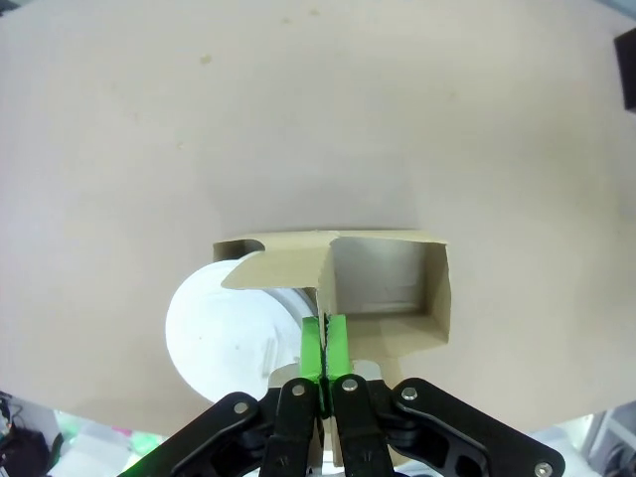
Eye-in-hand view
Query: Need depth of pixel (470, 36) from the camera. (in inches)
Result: 12.8in
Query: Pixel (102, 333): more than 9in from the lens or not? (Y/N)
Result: Y
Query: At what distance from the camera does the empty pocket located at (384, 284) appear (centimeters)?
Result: 34.9cm
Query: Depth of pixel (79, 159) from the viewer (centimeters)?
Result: 34.1cm
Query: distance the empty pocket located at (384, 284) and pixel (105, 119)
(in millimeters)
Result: 350mm
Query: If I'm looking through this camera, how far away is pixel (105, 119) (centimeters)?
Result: 33.6cm
